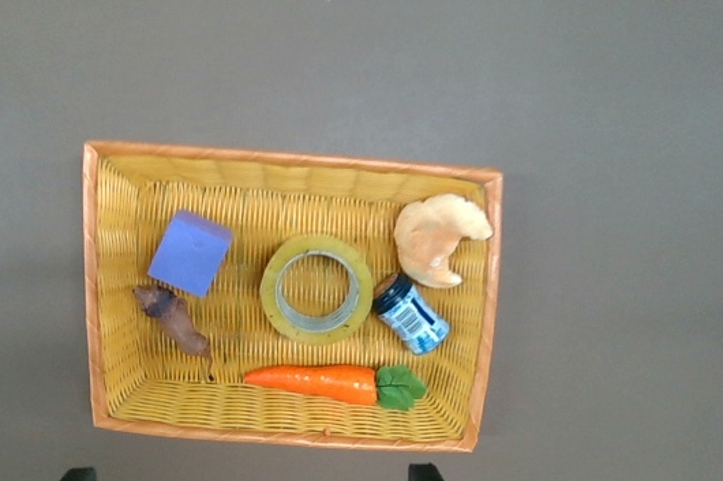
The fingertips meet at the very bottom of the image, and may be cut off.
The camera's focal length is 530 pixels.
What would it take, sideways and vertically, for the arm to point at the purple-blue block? Approximately 0.075 metres to the left and 0.054 metres up.
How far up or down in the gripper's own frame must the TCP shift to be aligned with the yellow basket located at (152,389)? The gripper's vertical error to the yellow basket located at (152,389), expressed in its own frame, is 0.100 metres down.
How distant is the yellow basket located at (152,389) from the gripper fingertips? Close to 0.423 metres.
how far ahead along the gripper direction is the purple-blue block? 0.338 metres more.
